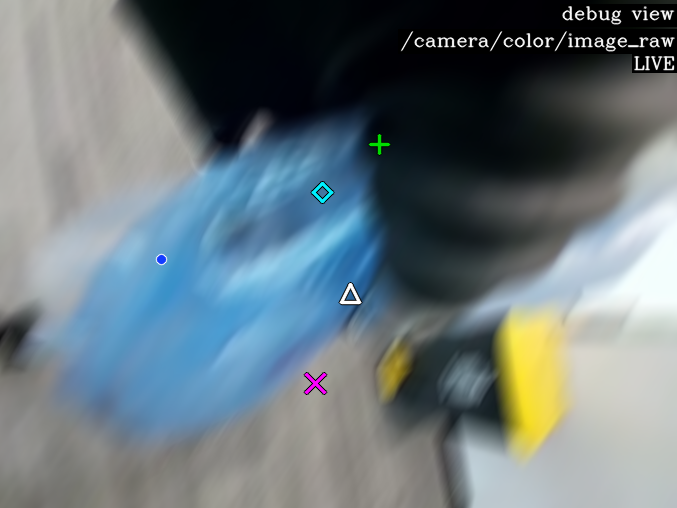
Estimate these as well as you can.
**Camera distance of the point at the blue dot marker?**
~9.5 centimeters.

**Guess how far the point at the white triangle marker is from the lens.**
~10.3 centimeters.

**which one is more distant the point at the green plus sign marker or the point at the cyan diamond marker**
The point at the cyan diamond marker.

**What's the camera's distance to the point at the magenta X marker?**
~80.9 centimeters.

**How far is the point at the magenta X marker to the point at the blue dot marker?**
~76.5 centimeters.

